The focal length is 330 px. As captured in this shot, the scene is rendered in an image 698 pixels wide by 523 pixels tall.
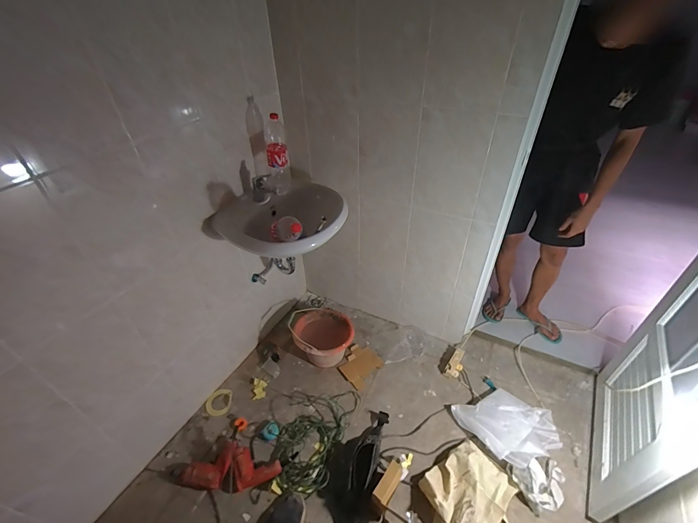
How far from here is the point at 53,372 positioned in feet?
2.944

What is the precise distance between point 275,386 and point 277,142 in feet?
3.592

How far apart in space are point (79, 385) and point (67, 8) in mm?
991

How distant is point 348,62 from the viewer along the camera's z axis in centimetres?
117.4

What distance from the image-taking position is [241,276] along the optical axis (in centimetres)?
148.1

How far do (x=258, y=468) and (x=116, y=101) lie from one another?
130.8cm

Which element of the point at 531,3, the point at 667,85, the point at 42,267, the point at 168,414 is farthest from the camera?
the point at 168,414

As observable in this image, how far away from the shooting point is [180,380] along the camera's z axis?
1332mm

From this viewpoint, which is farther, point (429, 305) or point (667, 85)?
point (429, 305)

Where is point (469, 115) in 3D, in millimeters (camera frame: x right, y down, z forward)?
(395, -478, 1067)

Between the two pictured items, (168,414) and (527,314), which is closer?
(168,414)

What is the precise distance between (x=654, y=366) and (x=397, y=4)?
1.453m

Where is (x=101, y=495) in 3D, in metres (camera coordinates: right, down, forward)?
(-0.860, 0.814, 1.130)

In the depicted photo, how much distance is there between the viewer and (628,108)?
3.473 ft

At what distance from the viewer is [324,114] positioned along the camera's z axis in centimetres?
141.0

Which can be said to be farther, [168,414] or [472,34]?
[168,414]

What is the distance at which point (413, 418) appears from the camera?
1.411 meters

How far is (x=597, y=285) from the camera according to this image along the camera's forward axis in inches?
78.70

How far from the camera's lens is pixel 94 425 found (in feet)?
3.482

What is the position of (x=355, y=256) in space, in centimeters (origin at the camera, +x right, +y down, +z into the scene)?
(3.6, -2.3, 171.8)

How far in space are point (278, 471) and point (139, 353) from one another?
2.179 feet

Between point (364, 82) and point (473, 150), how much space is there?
1.517ft

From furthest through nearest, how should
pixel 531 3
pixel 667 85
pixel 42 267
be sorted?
pixel 667 85
pixel 531 3
pixel 42 267
